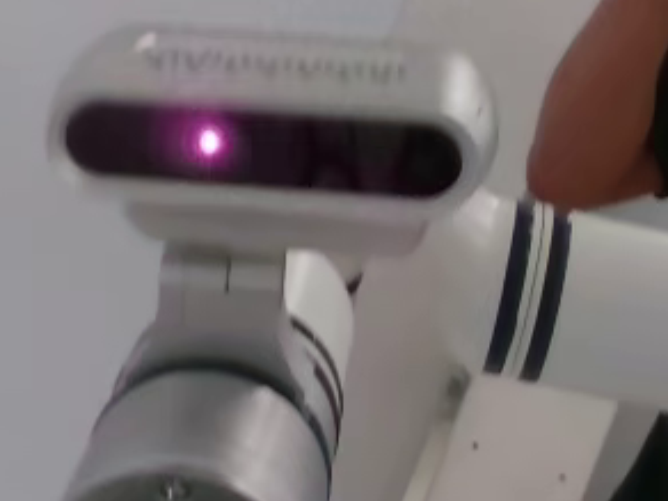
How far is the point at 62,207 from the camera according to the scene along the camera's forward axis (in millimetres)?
724

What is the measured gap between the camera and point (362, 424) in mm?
1715

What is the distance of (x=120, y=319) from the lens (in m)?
0.729

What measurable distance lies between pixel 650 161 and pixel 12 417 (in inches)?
17.61

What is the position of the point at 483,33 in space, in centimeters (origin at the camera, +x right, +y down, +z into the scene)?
(19.2, -27.9, 177.6)

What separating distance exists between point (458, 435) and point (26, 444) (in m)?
1.054

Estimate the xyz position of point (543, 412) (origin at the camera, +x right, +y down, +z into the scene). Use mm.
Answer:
(258, 200, 1739)

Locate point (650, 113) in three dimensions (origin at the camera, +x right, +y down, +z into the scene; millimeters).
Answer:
(202, -88, 893)

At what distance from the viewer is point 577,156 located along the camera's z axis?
928 millimetres

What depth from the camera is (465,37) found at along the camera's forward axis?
1774 mm

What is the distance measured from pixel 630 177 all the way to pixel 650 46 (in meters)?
0.110

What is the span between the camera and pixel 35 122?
721mm

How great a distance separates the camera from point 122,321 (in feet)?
2.392

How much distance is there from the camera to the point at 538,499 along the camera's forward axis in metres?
1.743

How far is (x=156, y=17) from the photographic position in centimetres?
72.5

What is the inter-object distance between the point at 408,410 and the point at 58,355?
1.030 meters

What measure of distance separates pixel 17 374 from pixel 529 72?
1177mm
